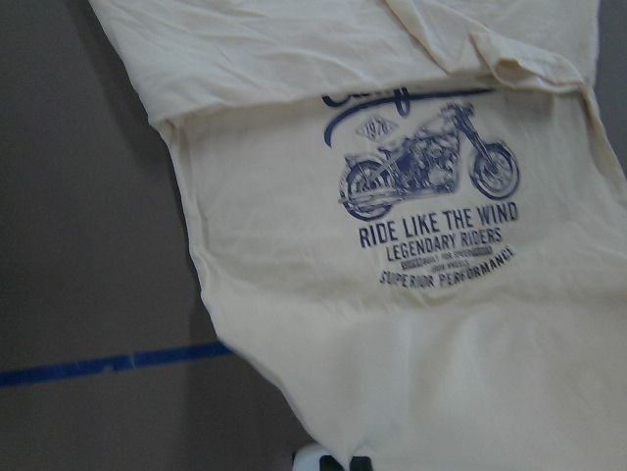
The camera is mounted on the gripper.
How far into the scene is the point at (184, 108), counting from the camera?
[1] 32 cm [2] 66 cm [3] 137 cm [4] 16 cm
=> [1] 32 cm
Range to the point at (190, 70)?
[1] 33 cm [2] 57 cm
=> [1] 33 cm
Which is further off, the point at (442, 54) or the point at (105, 343)?
[1] the point at (105, 343) [2] the point at (442, 54)
=> [2] the point at (442, 54)
How far is the point at (184, 108) away from the point at (473, 292)?
[1] 28 cm [2] 12 cm [3] 18 cm [4] 41 cm
=> [1] 28 cm
Which has the lower depth value, the point at (473, 292) or the point at (201, 330)?
[1] the point at (201, 330) [2] the point at (473, 292)
=> [1] the point at (201, 330)
The point at (446, 222) closer than 30 cm to the lens?
[1] Yes [2] No
=> [2] No
Distance between the point at (190, 70) and the point at (446, 222) please
[1] 11 cm [2] 5 cm [3] 24 cm [4] 2 cm
=> [3] 24 cm
The point at (201, 330) from the point at (105, 343), distance?
[1] 7 cm [2] 28 cm [3] 14 cm
=> [1] 7 cm
